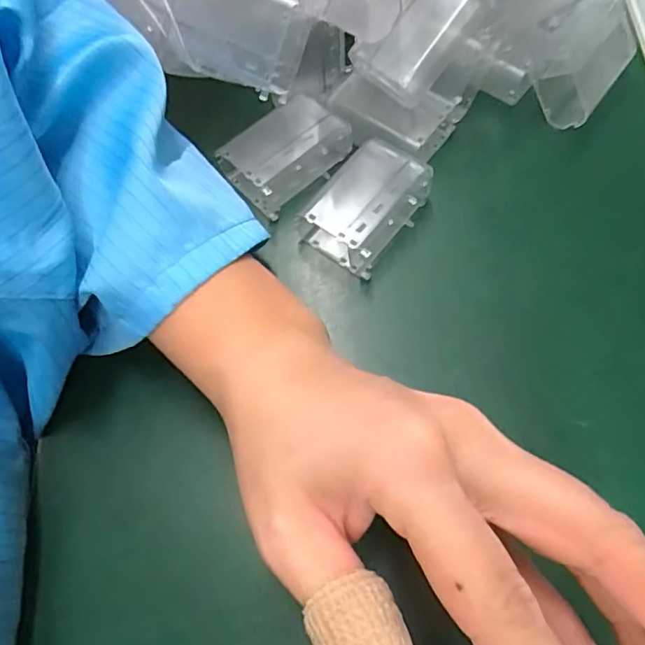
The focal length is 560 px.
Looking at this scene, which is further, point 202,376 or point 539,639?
point 202,376

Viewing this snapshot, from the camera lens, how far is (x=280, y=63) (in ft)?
0.82

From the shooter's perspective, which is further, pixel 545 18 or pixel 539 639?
pixel 545 18

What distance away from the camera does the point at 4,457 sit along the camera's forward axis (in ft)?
0.69

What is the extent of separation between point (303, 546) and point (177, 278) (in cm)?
10.0

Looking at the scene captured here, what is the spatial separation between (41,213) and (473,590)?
6.65 inches

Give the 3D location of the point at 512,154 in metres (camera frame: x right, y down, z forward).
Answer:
(0.097, -0.085, 0.285)

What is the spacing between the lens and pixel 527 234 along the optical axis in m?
0.27

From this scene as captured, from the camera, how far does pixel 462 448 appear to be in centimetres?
14.3

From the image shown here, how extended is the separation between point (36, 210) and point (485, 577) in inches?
6.70

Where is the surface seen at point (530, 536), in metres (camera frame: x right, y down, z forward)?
(0.052, 0.053, 0.139)

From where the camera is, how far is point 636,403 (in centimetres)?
25.2

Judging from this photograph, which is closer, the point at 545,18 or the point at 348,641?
the point at 348,641

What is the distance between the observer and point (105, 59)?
21.9 centimetres

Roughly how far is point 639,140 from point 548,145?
44 millimetres

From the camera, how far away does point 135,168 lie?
0.657 feet

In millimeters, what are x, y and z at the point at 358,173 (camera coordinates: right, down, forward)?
(17, -69, 259)

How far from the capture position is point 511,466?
0.14 meters

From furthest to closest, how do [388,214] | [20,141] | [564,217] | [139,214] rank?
[564,217]
[388,214]
[139,214]
[20,141]

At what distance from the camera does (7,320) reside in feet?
0.60

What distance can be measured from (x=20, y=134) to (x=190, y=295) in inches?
2.80

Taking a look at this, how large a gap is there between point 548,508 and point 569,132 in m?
0.22

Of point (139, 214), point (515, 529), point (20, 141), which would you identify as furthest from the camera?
point (139, 214)
